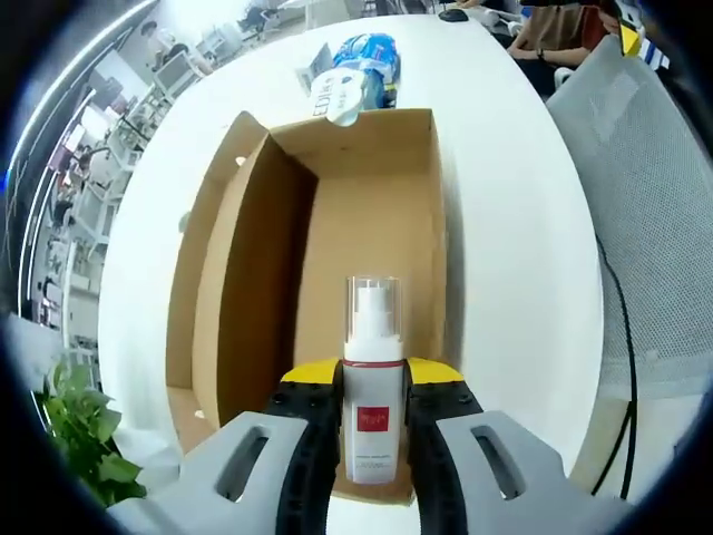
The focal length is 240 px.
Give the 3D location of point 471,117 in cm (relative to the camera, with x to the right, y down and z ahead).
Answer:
(14.3, -19.1, 25.4)

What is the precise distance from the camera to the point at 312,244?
0.25 m

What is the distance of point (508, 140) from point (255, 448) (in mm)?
353

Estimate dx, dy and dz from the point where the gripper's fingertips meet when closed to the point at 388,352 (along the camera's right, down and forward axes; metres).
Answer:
(0.012, -0.009, -0.024)

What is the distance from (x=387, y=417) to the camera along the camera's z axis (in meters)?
0.09

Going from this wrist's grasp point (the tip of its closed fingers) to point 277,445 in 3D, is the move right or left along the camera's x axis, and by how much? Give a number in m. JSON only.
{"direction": "left", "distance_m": 0.022}

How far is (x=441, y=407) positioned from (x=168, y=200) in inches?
21.41

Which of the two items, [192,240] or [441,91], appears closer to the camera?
[192,240]

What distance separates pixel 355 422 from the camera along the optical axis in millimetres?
93

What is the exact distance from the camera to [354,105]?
0.685 ft

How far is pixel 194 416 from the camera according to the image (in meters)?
0.15

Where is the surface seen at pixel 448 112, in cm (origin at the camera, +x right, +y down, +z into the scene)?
(11.2, -20.1, 26.3)

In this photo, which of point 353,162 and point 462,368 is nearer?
point 462,368

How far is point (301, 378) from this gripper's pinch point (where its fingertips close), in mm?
45

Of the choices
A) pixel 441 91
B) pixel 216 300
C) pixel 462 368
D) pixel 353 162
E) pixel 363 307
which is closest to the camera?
pixel 363 307

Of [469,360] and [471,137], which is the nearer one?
[469,360]

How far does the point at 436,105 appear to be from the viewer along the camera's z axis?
27.0cm

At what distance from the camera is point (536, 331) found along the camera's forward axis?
0.588 ft

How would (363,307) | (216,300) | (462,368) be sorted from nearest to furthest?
1. (363,307)
2. (216,300)
3. (462,368)

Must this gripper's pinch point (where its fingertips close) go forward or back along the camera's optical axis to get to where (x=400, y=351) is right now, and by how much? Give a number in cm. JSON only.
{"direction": "back", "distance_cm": 2.2}

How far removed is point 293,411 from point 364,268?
0.17 meters

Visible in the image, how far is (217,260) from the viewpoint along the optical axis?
17.7 centimetres

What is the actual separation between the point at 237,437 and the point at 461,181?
0.27 metres

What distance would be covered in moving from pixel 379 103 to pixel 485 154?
14.5 cm

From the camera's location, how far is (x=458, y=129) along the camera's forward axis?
252 millimetres

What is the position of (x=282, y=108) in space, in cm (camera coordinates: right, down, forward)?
(-14.6, -26.2, 33.2)

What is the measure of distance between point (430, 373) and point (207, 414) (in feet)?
0.68
